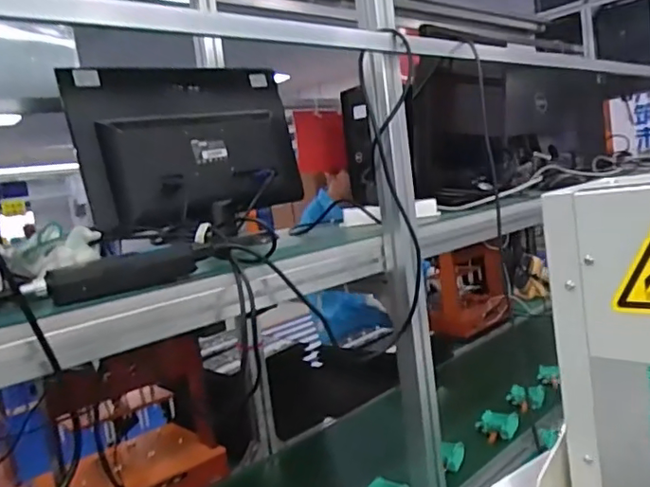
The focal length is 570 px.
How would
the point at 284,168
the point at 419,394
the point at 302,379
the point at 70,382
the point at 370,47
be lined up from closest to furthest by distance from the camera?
1. the point at 370,47
2. the point at 419,394
3. the point at 70,382
4. the point at 284,168
5. the point at 302,379

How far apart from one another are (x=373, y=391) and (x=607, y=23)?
193.6 centimetres

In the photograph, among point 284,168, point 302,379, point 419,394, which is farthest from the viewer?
point 302,379

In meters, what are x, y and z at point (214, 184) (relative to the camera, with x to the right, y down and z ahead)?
(-0.197, -0.106, 1.025)

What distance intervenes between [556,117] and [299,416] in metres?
1.154

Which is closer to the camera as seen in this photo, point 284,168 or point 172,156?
point 172,156

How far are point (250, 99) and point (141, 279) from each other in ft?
1.916

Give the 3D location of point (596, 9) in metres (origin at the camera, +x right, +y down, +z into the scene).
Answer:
(1.176, -1.012, 2.488)

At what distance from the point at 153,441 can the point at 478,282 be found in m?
1.324

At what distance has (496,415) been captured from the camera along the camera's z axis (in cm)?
125.7

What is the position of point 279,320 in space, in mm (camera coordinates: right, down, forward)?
(-108, 181, 1349)

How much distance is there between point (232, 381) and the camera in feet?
4.110

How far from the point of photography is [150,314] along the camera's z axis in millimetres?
646

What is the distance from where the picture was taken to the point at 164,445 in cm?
125.7

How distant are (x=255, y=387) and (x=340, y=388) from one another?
311 millimetres

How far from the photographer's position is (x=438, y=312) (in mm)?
1942

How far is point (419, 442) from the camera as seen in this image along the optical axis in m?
0.921

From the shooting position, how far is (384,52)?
2.734 feet

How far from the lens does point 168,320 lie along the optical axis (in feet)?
2.199

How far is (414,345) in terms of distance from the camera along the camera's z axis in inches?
35.29

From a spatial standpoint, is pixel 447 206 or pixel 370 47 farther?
pixel 447 206

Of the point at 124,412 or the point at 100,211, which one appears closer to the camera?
the point at 100,211

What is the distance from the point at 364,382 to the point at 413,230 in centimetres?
79.7
